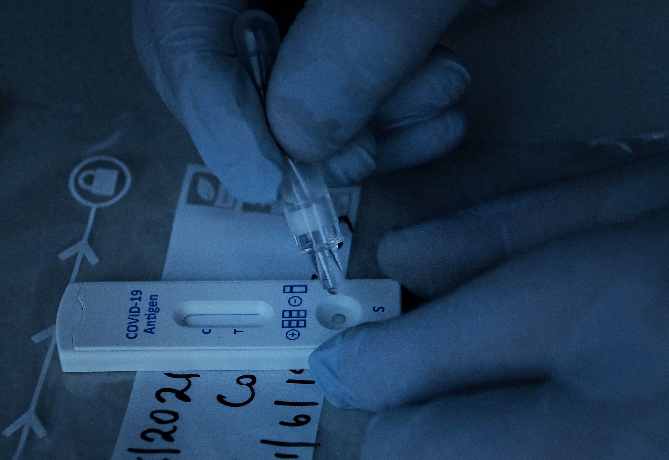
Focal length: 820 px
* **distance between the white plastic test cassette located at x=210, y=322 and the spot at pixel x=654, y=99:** 5.0in.
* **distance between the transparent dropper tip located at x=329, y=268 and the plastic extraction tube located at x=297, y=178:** 0.8in.
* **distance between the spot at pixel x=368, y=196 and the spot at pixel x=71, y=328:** 2.8in.
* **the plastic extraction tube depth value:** 6.3in.
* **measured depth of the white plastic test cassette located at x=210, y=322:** 6.6in.
